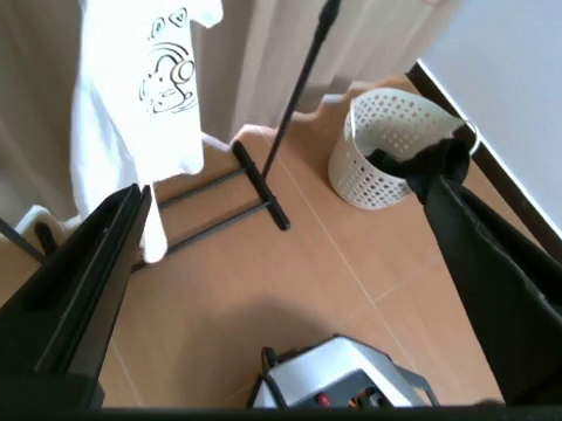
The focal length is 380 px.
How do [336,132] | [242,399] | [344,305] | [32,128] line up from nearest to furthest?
[32,128]
[242,399]
[344,305]
[336,132]

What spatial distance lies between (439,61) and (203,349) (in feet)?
5.159

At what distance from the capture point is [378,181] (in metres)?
1.277

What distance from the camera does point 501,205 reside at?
1.717 meters

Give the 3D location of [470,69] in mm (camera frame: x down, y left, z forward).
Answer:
(-597, -796, 1646)

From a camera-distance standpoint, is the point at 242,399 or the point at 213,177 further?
the point at 213,177

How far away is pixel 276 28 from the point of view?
3.610 feet

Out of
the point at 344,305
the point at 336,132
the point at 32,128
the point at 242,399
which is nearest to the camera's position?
the point at 32,128

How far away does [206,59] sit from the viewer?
3.640ft

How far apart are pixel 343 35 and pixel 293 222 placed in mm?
670

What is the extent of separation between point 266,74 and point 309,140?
41.0 centimetres

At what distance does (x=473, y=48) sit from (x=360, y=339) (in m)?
1.255

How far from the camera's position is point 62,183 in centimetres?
113.6

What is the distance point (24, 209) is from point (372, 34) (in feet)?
4.368

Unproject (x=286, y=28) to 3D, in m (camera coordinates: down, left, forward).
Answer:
(-0.534, -0.013, 1.112)

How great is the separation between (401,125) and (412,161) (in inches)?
10.08

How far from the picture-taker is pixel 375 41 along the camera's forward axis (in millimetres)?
1421

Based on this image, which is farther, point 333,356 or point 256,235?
point 256,235

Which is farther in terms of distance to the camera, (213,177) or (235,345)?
(213,177)

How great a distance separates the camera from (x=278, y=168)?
152.4cm

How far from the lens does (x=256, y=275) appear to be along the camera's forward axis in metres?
1.319

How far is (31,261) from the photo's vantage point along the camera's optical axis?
46.71 inches

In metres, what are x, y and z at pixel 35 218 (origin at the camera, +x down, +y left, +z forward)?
(0.026, 0.835, 1.232)
